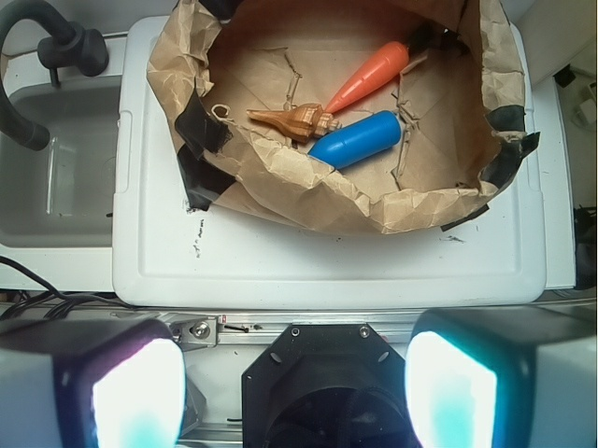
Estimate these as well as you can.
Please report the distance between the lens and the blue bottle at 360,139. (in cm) About 27cm.
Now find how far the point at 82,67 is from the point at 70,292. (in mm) About 231mm.
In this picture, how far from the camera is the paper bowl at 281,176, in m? About 0.18m.
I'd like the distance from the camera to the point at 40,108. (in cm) About 31cm.
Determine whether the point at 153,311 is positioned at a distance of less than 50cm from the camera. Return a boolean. True
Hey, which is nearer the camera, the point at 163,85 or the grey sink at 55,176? The point at 163,85.
